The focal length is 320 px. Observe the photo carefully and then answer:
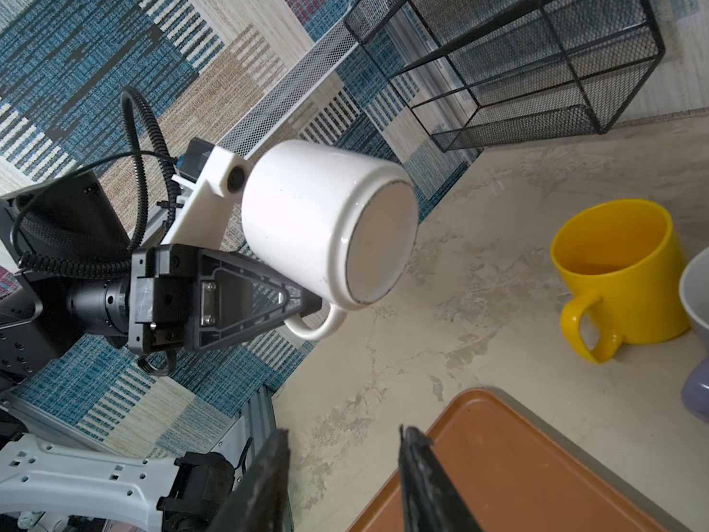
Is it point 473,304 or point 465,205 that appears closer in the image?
point 473,304

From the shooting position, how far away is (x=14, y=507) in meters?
0.335

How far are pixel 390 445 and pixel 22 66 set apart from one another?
77.4 cm

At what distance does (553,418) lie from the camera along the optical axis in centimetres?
30.6

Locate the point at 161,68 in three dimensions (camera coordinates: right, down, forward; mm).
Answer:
(-345, -329, 565)

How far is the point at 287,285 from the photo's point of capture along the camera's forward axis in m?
0.211

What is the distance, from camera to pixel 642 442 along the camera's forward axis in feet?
0.837

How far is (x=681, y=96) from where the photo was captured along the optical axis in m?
0.435

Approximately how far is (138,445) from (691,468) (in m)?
0.861

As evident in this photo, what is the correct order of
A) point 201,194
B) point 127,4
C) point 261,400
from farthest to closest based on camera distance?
point 261,400
point 127,4
point 201,194

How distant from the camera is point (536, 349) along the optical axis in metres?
0.358

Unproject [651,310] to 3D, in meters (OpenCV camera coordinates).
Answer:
(0.232, 0.033, 0.261)

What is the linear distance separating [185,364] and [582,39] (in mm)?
869

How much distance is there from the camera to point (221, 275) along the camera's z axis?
0.222 m

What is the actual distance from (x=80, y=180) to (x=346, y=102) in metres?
0.568

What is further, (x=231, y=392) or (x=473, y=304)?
(x=231, y=392)

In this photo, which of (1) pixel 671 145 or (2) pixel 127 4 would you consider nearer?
(1) pixel 671 145

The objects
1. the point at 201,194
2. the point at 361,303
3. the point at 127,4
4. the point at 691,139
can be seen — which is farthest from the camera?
the point at 127,4

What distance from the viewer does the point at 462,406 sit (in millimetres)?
369

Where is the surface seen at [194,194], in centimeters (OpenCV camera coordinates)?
(-11.4, -4.8, 22.7)

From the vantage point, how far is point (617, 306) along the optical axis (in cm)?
26.6

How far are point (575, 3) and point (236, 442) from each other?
0.883 meters

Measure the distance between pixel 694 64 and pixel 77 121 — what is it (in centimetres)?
89.5
